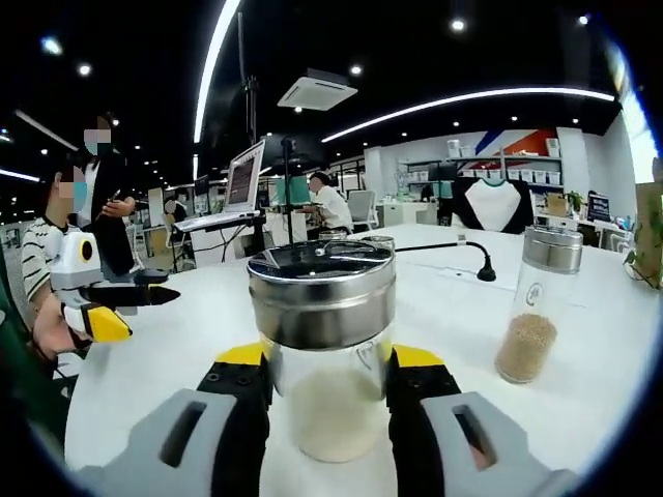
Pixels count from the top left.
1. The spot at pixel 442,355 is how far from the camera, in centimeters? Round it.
17 centimeters
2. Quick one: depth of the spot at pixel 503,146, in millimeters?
3300 millimeters
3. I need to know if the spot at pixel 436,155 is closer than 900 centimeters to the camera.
yes
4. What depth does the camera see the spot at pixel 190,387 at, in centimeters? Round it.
13 centimeters
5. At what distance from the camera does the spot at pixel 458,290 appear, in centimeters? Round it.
29 centimeters
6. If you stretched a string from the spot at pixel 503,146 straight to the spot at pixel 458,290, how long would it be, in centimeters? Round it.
529 centimeters
